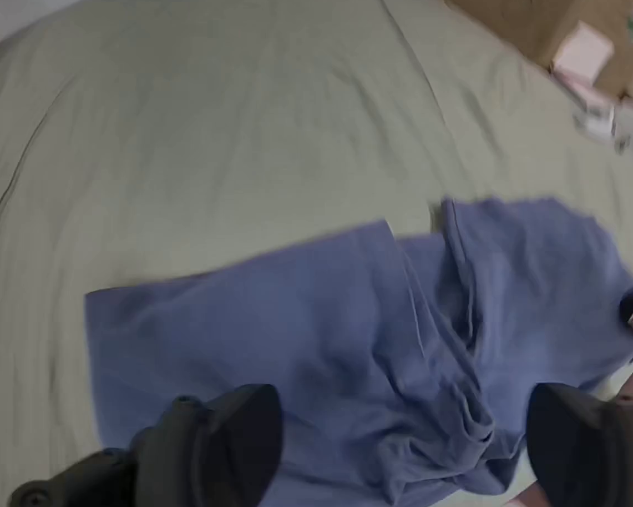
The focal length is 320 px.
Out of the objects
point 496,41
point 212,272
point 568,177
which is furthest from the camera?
point 496,41

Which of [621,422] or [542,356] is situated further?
[542,356]

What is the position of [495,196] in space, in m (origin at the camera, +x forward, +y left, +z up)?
(0.264, -0.169, 0.056)

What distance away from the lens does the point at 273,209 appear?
23.5 cm

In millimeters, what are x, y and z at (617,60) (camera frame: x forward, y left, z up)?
(494, -815, 584)

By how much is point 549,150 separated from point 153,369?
0.497 meters

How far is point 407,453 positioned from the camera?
0.487ft

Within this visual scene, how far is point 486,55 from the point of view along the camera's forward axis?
486 mm

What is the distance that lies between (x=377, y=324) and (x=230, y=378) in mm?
93

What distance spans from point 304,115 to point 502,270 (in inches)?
9.14

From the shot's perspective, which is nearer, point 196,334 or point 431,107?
point 196,334

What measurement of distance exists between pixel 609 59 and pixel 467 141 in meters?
0.769

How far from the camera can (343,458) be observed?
0.494 feet

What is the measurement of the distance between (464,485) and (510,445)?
0.041m

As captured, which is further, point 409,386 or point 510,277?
point 510,277

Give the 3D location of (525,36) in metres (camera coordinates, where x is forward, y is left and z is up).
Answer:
(0.539, -0.478, 0.555)

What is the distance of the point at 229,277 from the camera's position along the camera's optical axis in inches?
7.78

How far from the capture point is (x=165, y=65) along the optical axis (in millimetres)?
331

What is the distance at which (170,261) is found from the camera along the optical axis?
207 millimetres

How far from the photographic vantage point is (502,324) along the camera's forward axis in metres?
0.192

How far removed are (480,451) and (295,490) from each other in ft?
0.344

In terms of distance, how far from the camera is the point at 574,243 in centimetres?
22.1

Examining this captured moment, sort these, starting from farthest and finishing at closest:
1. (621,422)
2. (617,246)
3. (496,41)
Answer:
(496,41), (617,246), (621,422)
